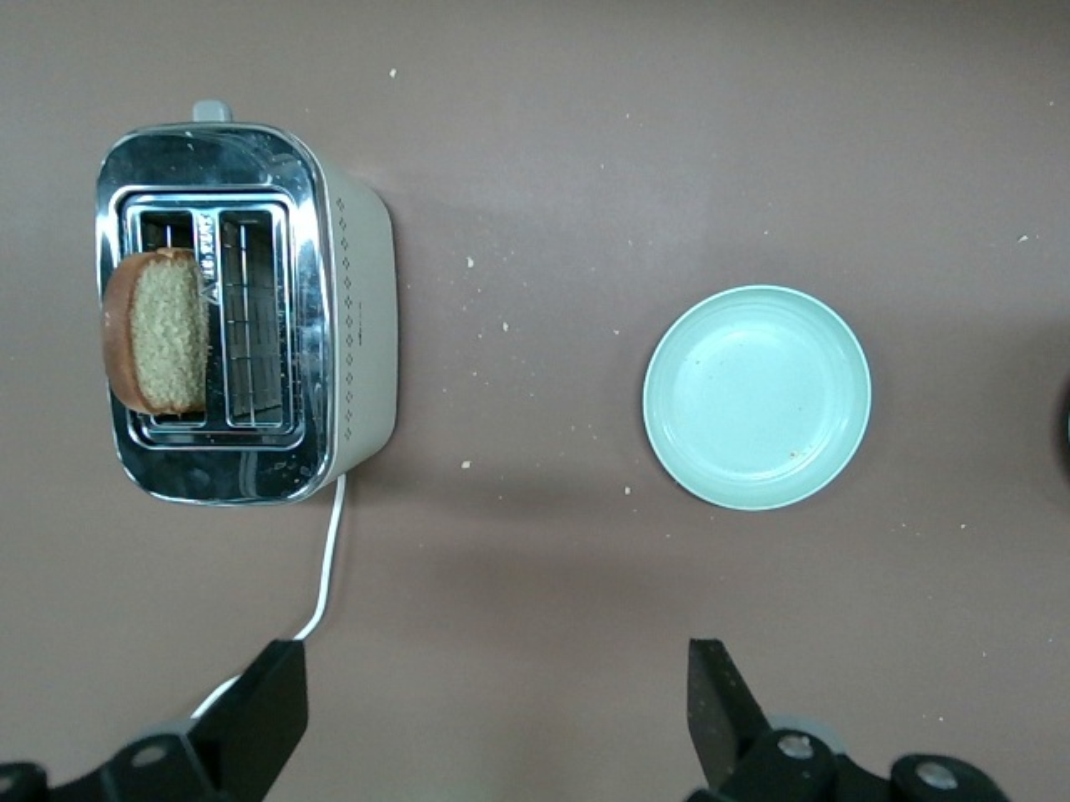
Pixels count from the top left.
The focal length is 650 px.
Question: I want to know how far the blue plate at (756, 391) is from the toaster at (288, 238). Report lengths in cm.
Answer: It comes to 40.2 centimeters.

Question: Measure the width of the blue plate at (756, 391) from the image. Report lengths in cm.
Answer: I'd say 19.7 centimeters.

Question: If you measured the slice at (154, 304) with a tape, what would you get along its longest side, in cm?
Answer: It's about 9.8 centimeters long.

Question: How far is the blue plate at (756, 391) from where the picture was taken, in cm?
Answer: Around 57.7 centimeters.

Question: Depth to the toaster at (288, 238), please. Report lengths in cm.
Answer: It's 40.4 centimeters away.

